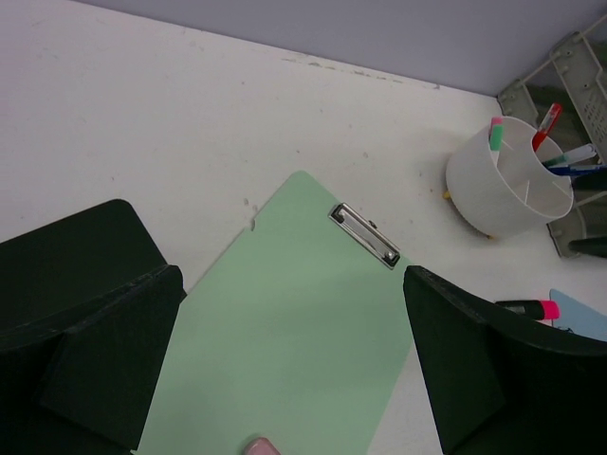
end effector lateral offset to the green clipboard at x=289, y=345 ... Left 0.010m
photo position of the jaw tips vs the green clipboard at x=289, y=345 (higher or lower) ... Higher
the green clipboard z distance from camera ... 0.348m
